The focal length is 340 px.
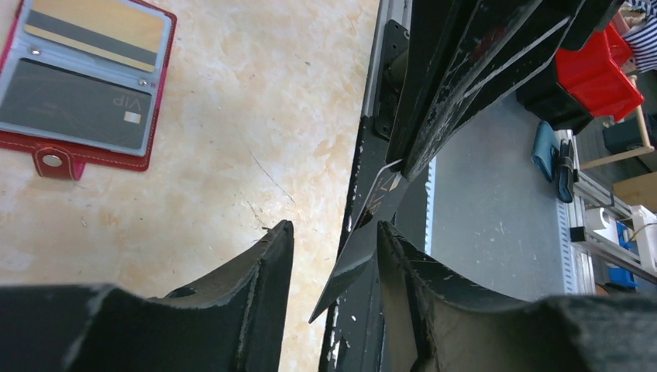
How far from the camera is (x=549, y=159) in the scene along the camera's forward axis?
657mm

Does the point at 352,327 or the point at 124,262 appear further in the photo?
the point at 352,327

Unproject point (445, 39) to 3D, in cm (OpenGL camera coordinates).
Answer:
(3.5, 4.6, -10.4)

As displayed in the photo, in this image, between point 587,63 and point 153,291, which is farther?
point 587,63

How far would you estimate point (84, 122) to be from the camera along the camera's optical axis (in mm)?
247

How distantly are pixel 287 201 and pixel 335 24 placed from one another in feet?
0.85

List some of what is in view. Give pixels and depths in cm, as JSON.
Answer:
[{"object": "tabletop", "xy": [256, 93], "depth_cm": 35.1}, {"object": "red holder", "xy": [52, 163], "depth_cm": 21.3}, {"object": "dark card", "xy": [359, 248], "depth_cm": 14.9}]

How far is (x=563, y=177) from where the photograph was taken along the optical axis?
2.130 ft

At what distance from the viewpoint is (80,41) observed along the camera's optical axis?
26.2cm

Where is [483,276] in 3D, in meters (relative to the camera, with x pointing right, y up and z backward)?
(0.213, -0.129, -0.476)

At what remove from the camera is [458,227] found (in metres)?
0.47

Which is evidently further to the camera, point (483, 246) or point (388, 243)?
point (483, 246)

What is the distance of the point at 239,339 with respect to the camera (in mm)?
70

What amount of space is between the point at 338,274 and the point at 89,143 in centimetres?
21.8

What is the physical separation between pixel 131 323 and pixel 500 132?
0.67m

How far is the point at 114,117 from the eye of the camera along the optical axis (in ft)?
0.85

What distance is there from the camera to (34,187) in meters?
0.23

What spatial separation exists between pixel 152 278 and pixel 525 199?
59.3cm
